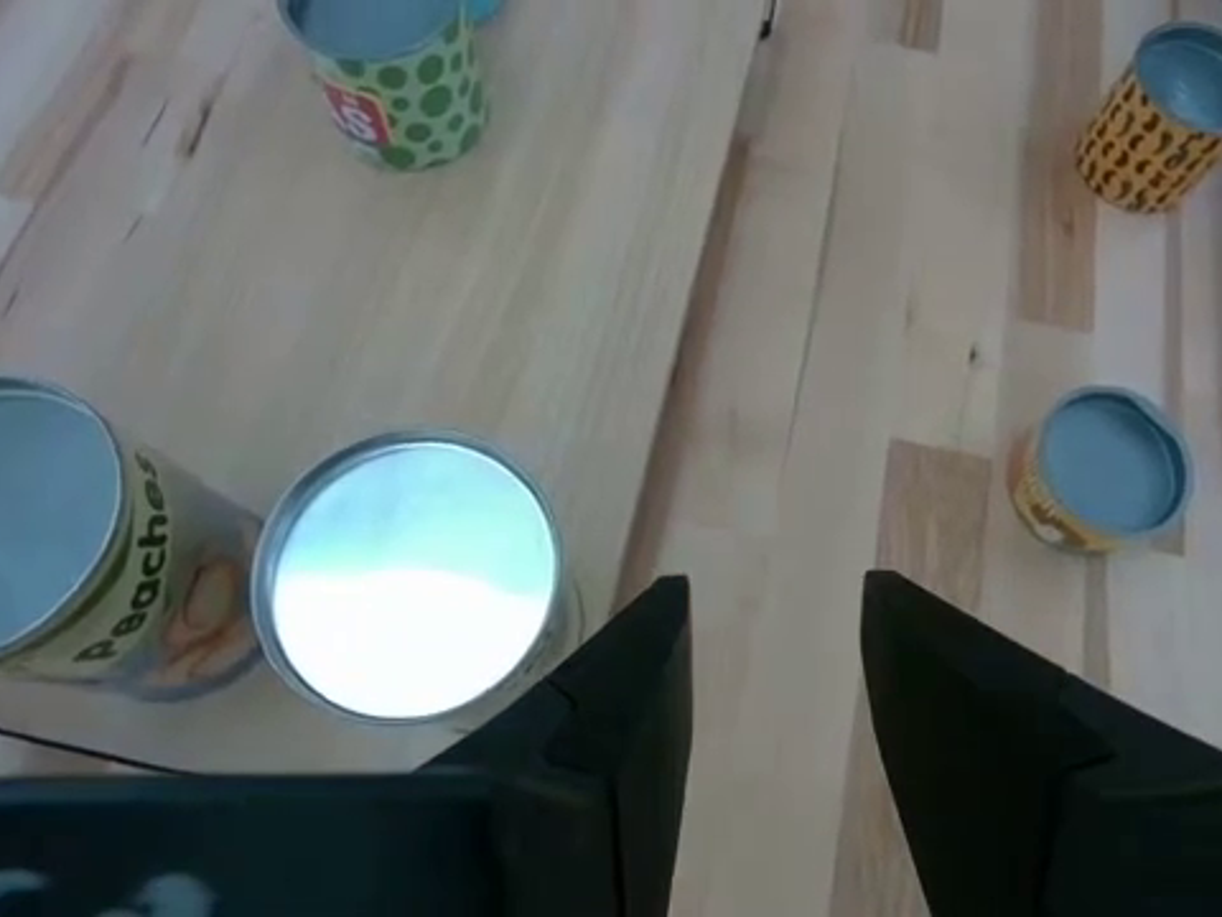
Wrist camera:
1. Set the gripper width for the silver lid: how wide is it?
[a] 12.1 cm
[b] 6.7 cm
b
2. What's the depth to the silver lid?
[a] 18.7 cm
[b] 38.2 cm
[c] 9.1 cm
[d] 4.5 cm
a
